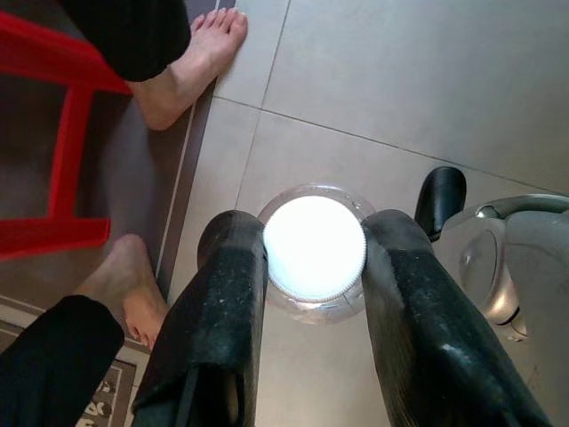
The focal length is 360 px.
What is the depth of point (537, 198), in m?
0.273
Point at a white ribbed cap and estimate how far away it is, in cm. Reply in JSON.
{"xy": [315, 239], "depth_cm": 9.2}
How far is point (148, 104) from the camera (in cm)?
54.3
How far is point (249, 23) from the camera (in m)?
0.619
